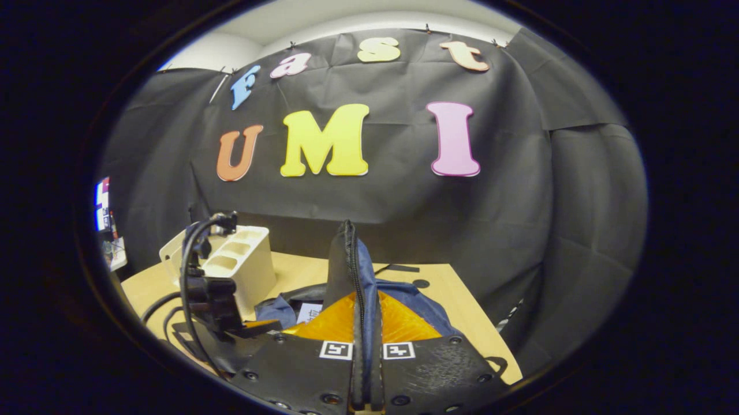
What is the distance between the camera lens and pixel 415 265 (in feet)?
2.22

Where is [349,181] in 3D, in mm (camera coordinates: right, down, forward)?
(-56, -168, 623)

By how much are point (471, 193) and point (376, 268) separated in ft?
1.44

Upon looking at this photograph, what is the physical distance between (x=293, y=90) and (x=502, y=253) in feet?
3.78

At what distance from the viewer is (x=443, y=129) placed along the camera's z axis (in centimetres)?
50.2

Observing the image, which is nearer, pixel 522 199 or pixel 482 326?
pixel 482 326

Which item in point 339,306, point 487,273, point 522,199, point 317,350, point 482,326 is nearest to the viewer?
point 317,350

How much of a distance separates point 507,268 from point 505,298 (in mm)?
169

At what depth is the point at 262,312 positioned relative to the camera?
0.34 meters

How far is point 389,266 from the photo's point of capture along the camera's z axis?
67.7 centimetres

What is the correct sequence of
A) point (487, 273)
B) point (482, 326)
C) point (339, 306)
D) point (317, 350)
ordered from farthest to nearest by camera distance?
point (487, 273) > point (482, 326) > point (339, 306) > point (317, 350)

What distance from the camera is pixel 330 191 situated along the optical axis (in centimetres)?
64.2

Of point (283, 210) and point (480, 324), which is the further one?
point (283, 210)

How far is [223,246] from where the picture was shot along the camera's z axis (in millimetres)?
383

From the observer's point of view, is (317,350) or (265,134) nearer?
(317,350)

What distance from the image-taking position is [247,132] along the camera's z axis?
0.67 meters

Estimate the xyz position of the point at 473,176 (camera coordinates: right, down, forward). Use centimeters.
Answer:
(35.0, -18.0, 52.5)

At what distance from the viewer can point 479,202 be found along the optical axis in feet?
1.80

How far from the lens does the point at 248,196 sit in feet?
2.33

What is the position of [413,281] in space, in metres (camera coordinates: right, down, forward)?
(0.154, 0.203, 0.570)

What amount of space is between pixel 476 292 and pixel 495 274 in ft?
0.37

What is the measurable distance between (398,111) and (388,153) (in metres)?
0.19

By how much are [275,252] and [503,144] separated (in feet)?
3.36
